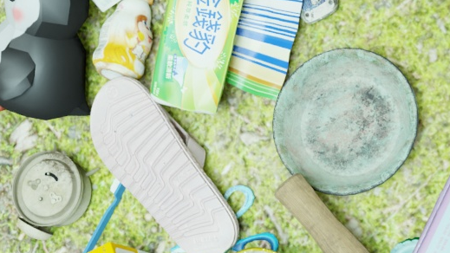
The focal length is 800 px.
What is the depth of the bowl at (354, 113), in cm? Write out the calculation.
Opposite edges: (345, 48), (345, 195)
Actual span ≈ 16.0 cm
Apparent span = 195 − 48 = 147 px
Distance from the camera = focal length × actual span / apparent span = 800 × 16.0 / 147 = 87.1 cm
